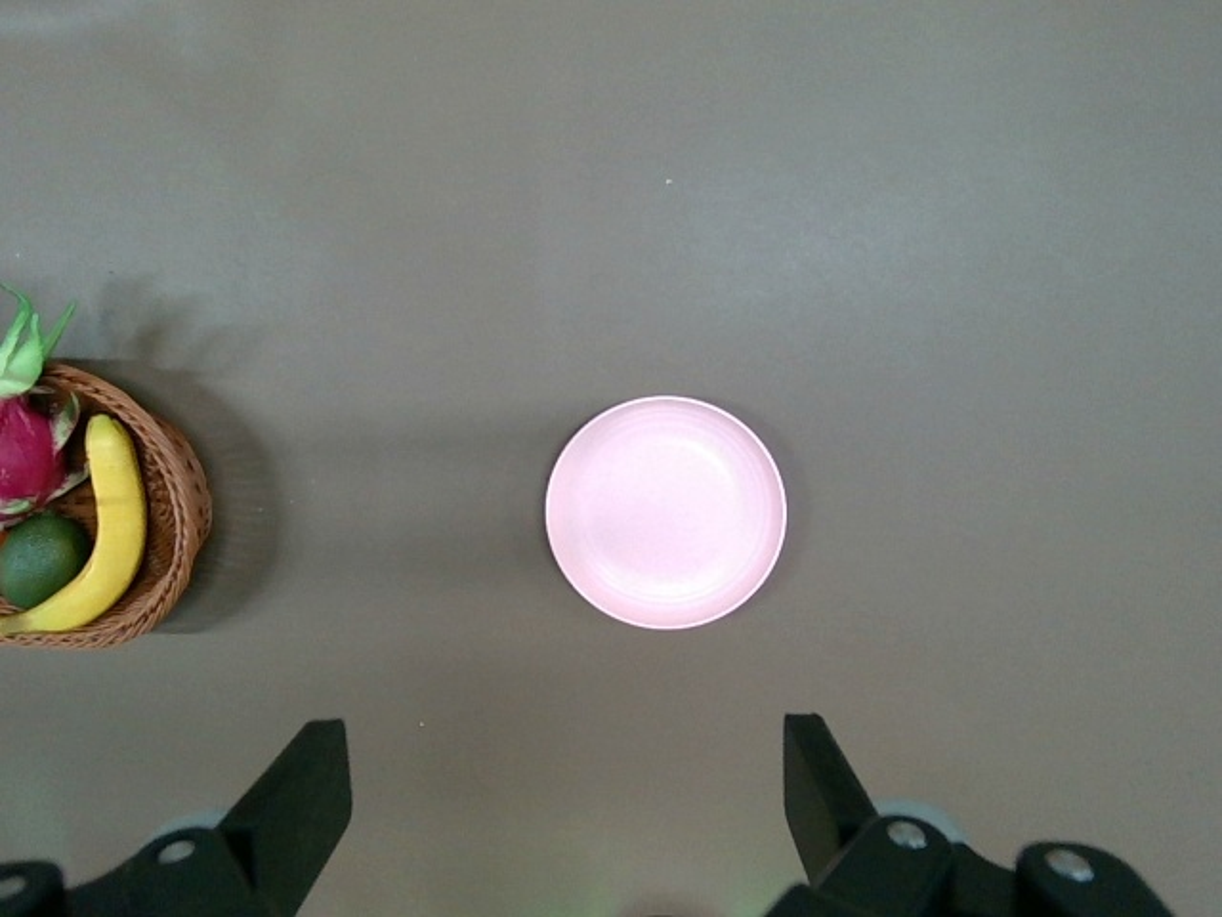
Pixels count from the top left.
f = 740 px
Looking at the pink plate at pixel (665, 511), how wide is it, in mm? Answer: My estimate is 197 mm.
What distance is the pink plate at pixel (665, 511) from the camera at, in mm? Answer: Roughly 616 mm.
